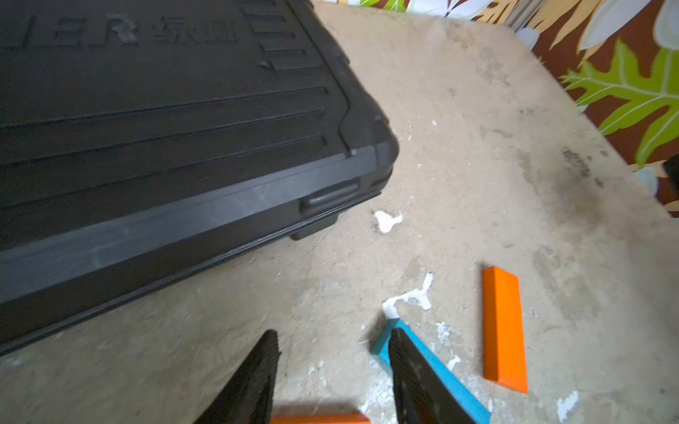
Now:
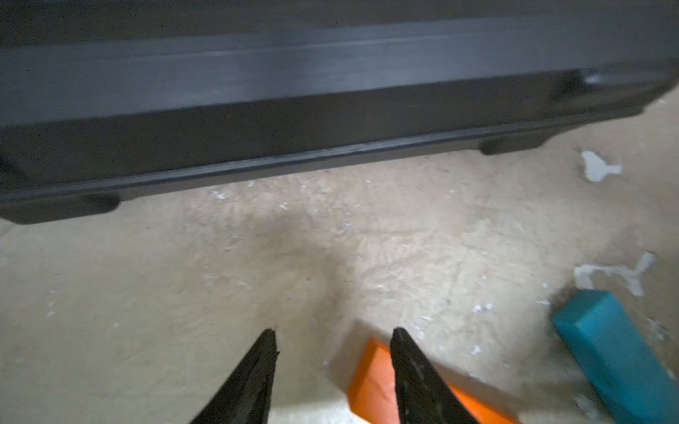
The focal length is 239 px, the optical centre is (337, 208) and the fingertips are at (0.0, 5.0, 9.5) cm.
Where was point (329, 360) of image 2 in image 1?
out of view
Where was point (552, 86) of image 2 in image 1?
[295, 207]
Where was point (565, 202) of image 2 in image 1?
[368, 255]
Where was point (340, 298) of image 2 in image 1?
[176, 419]
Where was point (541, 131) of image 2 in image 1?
[323, 219]
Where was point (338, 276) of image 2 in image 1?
[173, 397]
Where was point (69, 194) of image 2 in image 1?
out of view
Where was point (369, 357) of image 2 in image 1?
out of view
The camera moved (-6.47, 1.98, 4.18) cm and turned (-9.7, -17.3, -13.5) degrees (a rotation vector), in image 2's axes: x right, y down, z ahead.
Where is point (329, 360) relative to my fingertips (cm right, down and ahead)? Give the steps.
In image 1: out of view, so can't triangulate
Depth by eye ≈ 12.0 cm
Right of the camera ≈ -0.4 cm
Down from the camera ≈ 7.2 cm
Offset = (right, down, depth) − fingertips = (-0.4, 7.2, 12.0) − (0.0, 5.0, 9.5) = (-0.4, 2.2, 2.5) cm
Between the fingers? no
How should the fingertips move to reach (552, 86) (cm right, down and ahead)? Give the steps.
In image 1: (295, 207)
Lens distortion: small
With the camera's turn undone = (295, 207) rotated by (9.7, 17.3, 13.5) degrees = (373, 165)
Disparity in x = 373 − 552 = -179 px
Pixels from centre = 373 − 337 = 36 px
Depth = (focal length × move right − pixels from centre × move ahead) ÷ disparity = (239 × (-6.47) − 36 × 4.18) ÷ (-179) = (-1546.33 − 150.48) ÷ (-179) = -1696.81 ÷ (-179) = 9.5 cm
Right of the camera ≈ 8.6 cm
Down from the camera ≈ -4.6 cm
Offset = (right, down, depth) − fingertips = (8.6, -4.6, 9.5) − (0.0, 5.0, 9.5) = (8.6, -9.6, 0.0) cm
Between the fingers? no
